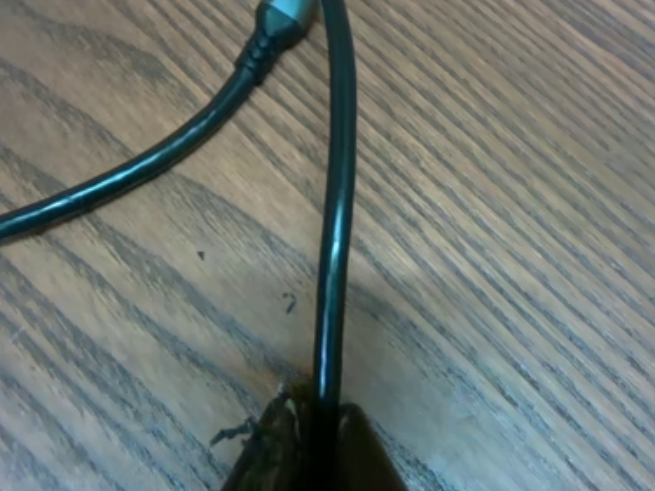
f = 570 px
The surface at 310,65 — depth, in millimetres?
The estimated depth of the surface at 310,65 from the camera is 130 mm.
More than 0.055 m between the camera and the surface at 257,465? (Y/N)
Y
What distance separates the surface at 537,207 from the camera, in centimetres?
In camera coordinates, the surface at 537,207 has a depth of 12.0 cm.
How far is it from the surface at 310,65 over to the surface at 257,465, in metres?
The surface at 257,465 lies at a distance from the surface at 310,65 of about 0.091 m.
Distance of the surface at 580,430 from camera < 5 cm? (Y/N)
N
